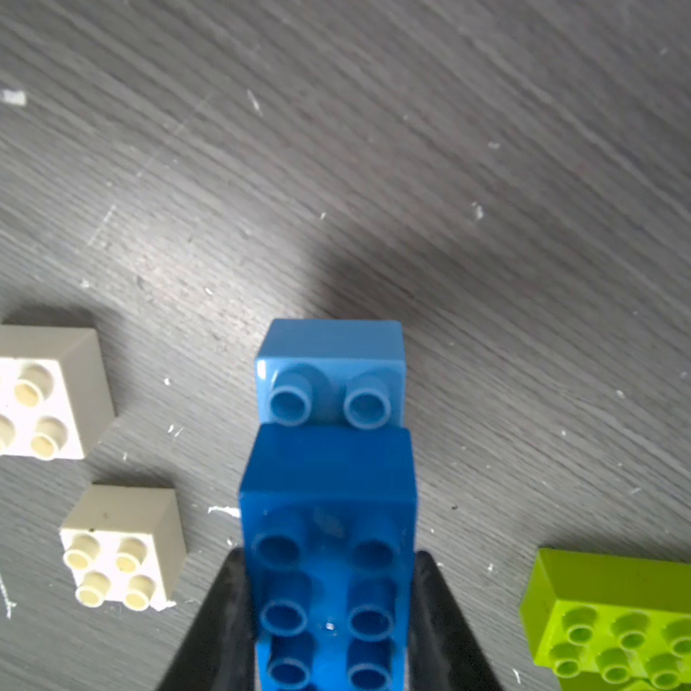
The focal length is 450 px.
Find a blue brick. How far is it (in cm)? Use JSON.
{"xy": [326, 487], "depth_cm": 7.6}
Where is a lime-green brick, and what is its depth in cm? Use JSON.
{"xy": [620, 618], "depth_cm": 14.0}
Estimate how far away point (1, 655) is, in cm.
20.4
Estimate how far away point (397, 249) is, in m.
0.119
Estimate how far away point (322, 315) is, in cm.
12.8
